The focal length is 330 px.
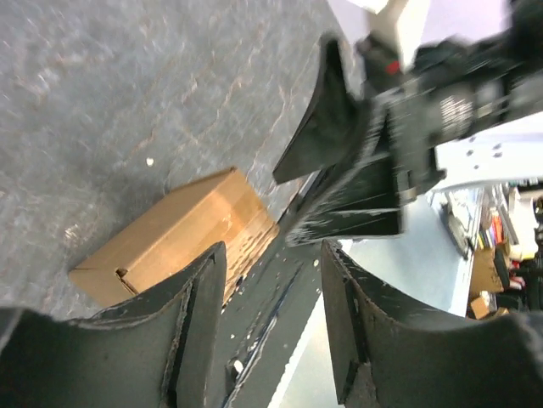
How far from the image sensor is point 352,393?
0.292ft

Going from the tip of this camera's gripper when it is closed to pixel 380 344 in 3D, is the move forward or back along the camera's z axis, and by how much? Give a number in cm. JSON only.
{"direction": "back", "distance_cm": 8.5}

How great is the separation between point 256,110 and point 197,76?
3.36 inches

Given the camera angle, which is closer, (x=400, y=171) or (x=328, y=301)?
(x=328, y=301)

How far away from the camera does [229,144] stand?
0.38 meters

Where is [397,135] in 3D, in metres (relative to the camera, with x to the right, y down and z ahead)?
(0.062, -0.035, 0.170)

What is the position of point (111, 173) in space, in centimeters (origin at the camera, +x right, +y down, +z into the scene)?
(-14.0, -2.6, 28.0)

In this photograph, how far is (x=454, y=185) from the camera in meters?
0.38

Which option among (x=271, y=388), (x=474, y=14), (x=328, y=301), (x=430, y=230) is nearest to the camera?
(x=328, y=301)

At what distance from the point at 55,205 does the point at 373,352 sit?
0.855 ft

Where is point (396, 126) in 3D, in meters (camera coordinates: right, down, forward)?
(0.060, -0.040, 0.167)

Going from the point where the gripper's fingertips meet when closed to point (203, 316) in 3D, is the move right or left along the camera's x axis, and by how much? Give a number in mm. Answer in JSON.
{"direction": "left", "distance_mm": 20}

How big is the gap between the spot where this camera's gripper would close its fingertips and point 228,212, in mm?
90

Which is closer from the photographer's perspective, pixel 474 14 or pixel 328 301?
pixel 328 301

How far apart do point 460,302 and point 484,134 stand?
0.57 m

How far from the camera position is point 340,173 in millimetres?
197

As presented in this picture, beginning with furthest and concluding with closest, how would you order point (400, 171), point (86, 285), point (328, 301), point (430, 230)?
1. point (430, 230)
2. point (86, 285)
3. point (400, 171)
4. point (328, 301)

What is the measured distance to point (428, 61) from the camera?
0.20 m

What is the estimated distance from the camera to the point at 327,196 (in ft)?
0.68

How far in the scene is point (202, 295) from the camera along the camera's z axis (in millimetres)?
101

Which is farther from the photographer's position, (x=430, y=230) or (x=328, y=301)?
(x=430, y=230)

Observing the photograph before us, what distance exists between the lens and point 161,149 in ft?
1.04

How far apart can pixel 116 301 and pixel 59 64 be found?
0.639 ft

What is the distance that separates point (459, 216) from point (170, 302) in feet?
3.09

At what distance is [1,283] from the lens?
8.66 inches

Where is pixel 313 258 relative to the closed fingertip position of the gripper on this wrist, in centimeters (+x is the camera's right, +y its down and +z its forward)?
(5.1, 5.2, 29.2)

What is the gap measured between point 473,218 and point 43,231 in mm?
1033
